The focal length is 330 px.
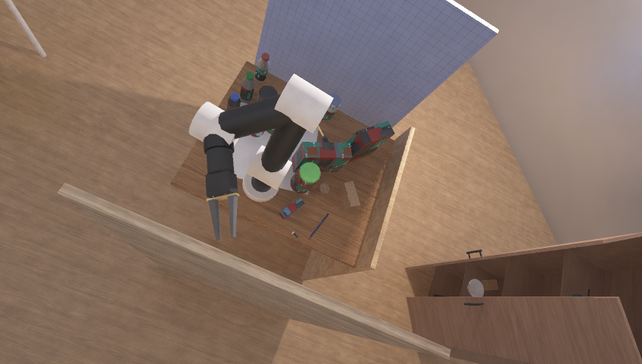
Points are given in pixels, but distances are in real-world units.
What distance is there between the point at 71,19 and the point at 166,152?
3.421 feet

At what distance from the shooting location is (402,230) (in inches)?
92.41

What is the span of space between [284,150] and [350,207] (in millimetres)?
458

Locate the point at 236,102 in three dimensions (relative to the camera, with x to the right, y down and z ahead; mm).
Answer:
(-319, -299, 1250)

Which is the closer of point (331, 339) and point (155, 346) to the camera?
point (155, 346)

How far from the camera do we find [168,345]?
1692 millimetres

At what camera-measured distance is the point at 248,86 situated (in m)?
1.266

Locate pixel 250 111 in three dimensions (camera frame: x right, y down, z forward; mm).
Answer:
(-181, -181, 857)

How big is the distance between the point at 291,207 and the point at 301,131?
402 millimetres

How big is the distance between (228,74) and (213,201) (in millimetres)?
1660

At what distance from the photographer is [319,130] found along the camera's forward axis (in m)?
1.425

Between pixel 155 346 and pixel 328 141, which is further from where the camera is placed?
pixel 155 346

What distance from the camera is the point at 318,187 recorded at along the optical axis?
131.1cm

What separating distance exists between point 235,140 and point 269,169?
0.469 ft

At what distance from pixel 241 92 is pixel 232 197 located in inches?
23.84

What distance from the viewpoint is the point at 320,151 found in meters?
1.219

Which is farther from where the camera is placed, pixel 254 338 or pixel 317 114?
pixel 254 338

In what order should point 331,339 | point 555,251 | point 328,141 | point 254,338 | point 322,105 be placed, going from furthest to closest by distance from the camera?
1. point 331,339
2. point 254,338
3. point 555,251
4. point 328,141
5. point 322,105

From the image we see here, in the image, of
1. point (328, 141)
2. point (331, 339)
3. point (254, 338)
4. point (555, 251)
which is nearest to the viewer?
point (328, 141)

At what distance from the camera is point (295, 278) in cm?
200.3

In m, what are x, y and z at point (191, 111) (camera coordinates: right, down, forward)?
(-0.828, -0.454, 2.121)

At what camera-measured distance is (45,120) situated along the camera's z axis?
1.833m

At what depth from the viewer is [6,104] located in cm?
179.5
